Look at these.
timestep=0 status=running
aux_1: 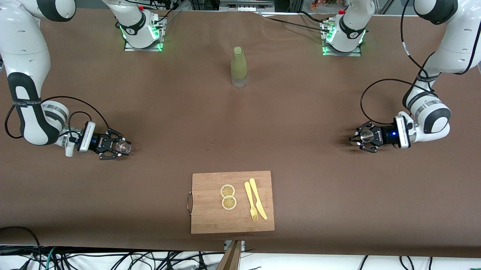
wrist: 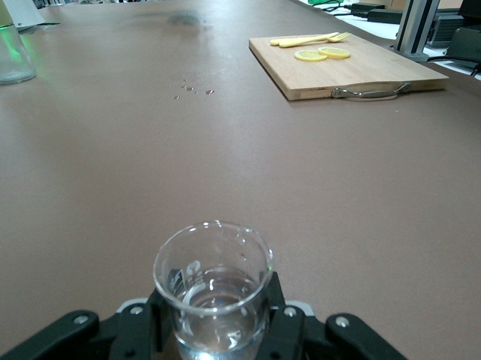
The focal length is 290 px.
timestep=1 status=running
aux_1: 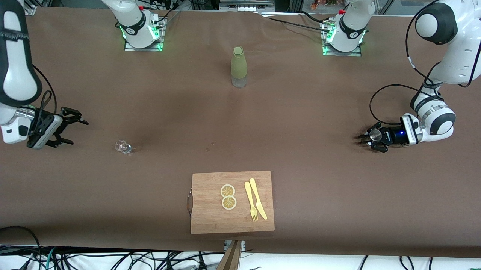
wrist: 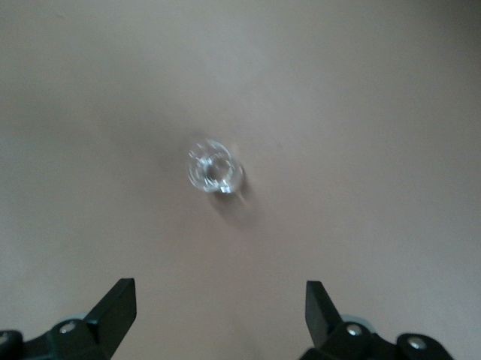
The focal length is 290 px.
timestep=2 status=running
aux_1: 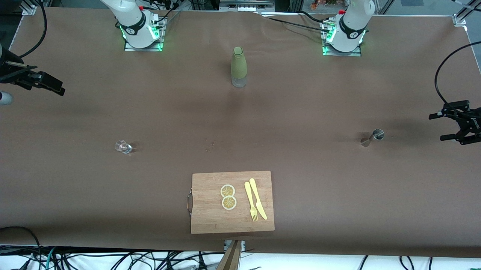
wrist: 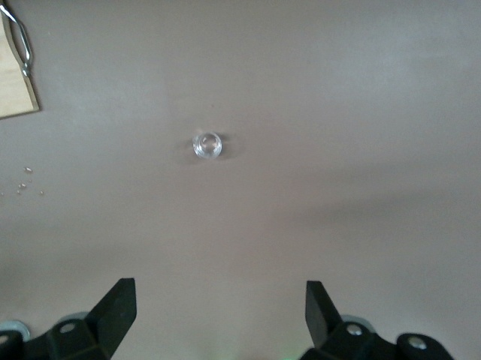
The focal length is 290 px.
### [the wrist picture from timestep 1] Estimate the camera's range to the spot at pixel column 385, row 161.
approx. 30.1 cm

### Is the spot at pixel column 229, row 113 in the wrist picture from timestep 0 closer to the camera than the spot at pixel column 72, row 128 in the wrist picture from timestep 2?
yes

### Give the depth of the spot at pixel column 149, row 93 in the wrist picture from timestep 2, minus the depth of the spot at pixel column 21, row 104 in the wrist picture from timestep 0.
12.3 cm

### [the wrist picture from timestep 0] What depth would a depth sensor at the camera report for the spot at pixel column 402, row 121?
approx. 34.0 cm

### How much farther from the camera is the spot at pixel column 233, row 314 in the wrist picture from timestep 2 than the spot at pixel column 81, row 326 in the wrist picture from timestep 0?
53.5 cm

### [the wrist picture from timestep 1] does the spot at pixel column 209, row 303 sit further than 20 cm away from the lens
yes

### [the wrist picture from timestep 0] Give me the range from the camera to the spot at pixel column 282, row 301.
approx. 12.8 cm

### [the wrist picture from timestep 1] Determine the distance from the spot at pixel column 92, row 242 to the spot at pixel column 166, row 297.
approx. 12.2 cm

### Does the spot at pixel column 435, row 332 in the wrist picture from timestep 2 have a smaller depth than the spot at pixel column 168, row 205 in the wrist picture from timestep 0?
no

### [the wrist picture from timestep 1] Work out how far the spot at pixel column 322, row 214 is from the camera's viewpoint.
approx. 31.0 cm

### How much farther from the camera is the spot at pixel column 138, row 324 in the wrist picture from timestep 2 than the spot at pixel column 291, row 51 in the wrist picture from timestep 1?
30.0 cm

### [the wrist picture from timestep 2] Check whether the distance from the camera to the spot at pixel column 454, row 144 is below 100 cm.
yes

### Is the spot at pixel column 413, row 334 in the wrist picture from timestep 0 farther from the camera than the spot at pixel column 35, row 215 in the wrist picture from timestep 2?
no

